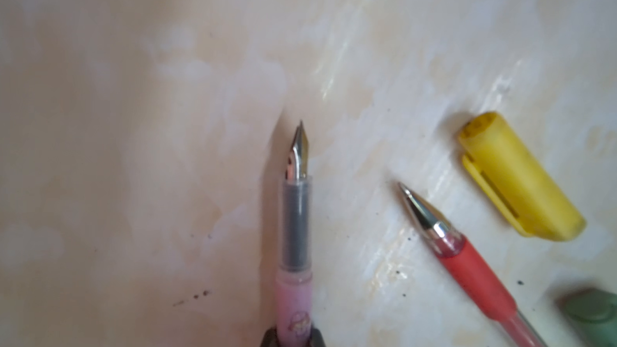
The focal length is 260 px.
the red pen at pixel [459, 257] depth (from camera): 80 millimetres
